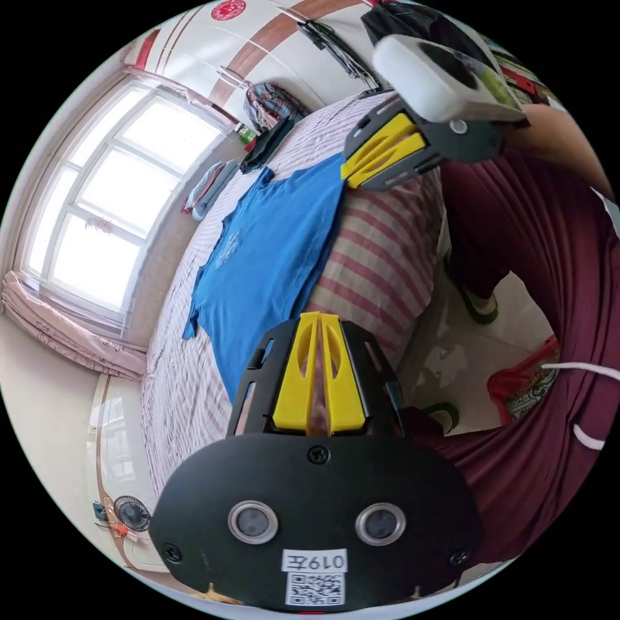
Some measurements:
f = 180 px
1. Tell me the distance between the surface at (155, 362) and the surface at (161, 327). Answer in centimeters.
I'd say 37.5 centimeters.
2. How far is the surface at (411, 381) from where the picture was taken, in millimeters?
713 millimeters, roughly.
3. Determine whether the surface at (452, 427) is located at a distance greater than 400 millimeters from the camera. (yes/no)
yes
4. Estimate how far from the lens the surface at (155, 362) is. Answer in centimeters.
Approximately 118.4 centimeters.
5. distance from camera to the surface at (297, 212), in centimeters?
It's 36.4 centimeters away.
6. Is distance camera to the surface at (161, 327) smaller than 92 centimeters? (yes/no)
no
